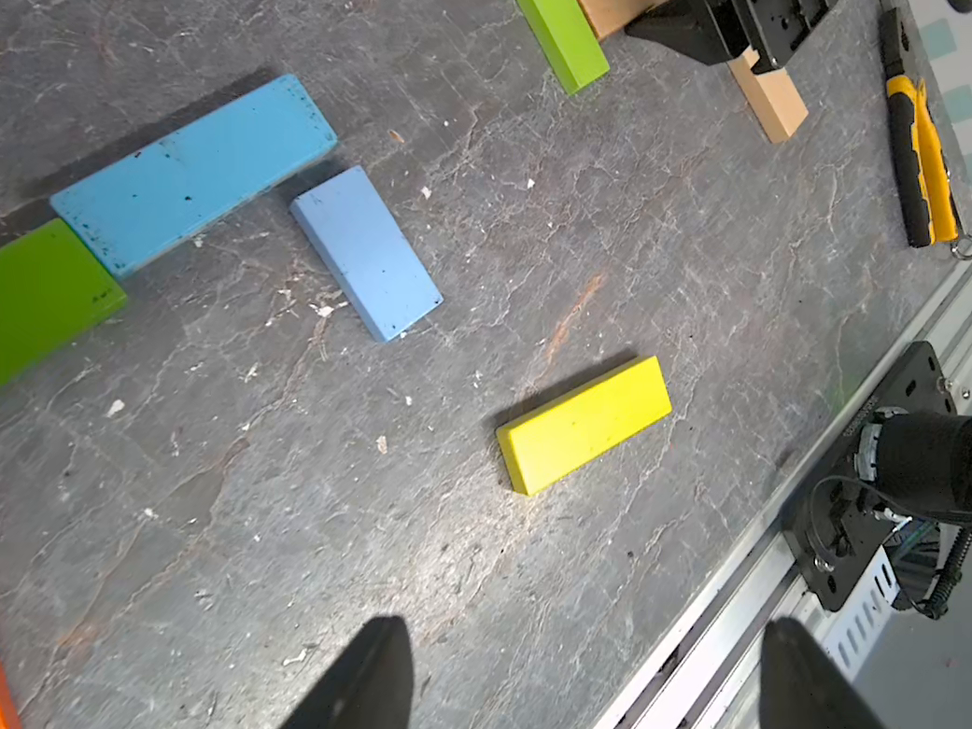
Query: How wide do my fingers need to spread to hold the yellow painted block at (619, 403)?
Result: Around 3.0 cm.
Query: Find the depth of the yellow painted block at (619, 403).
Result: Around 29.7 cm.
